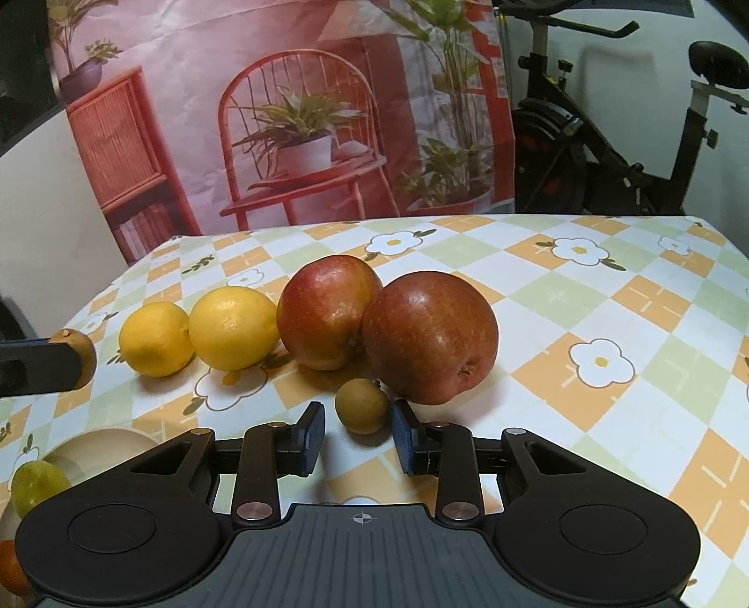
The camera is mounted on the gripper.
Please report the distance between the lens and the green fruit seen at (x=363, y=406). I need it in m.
Somewhere near 0.157m.

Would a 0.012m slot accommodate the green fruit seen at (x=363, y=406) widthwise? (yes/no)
No

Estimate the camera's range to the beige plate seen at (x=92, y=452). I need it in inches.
6.4in or so.

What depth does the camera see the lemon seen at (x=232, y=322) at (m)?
0.201m, roughly.

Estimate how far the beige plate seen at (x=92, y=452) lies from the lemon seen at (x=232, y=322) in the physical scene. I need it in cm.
It's about 13.0cm.

